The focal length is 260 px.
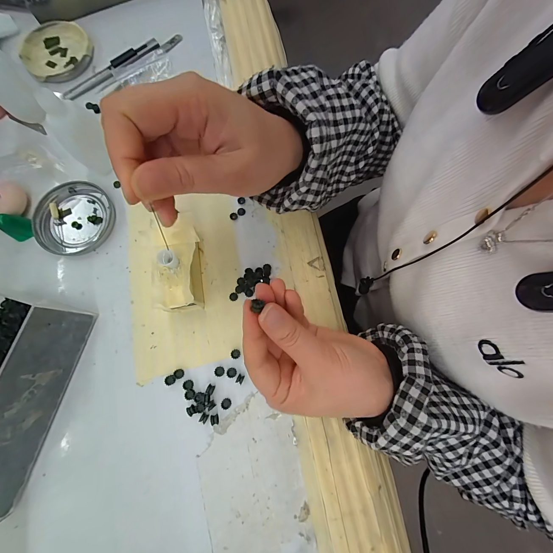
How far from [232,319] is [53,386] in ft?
0.524

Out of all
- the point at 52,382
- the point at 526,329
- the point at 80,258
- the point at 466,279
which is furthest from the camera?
the point at 80,258

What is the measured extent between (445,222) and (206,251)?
20.8 centimetres

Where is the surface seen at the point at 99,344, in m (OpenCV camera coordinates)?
(-0.170, 0.065, 0.251)

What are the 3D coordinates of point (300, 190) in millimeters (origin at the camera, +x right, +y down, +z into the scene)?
(18, -63, 192)

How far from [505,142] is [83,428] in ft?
1.265

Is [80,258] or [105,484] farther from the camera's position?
[80,258]

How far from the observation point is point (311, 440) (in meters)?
0.229

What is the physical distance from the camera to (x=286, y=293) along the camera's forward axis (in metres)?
0.178

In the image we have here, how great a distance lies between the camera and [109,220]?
27.6cm

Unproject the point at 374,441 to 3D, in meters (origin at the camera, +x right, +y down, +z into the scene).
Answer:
(0.066, 0.111, 0.176)

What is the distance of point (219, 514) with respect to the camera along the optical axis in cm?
22.1

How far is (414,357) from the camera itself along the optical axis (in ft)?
0.599

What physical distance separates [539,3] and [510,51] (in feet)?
0.066

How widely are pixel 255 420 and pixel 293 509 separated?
77 mm

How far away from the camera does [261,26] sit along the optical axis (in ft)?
1.078

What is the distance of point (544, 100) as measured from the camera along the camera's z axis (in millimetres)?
137

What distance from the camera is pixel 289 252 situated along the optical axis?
26.8 centimetres

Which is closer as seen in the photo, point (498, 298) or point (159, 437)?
point (498, 298)

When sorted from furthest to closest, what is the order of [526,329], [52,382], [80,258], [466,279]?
[80,258], [52,382], [466,279], [526,329]

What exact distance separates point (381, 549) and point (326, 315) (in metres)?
0.191

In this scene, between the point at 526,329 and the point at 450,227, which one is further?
the point at 450,227

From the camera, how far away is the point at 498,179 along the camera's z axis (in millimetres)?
158
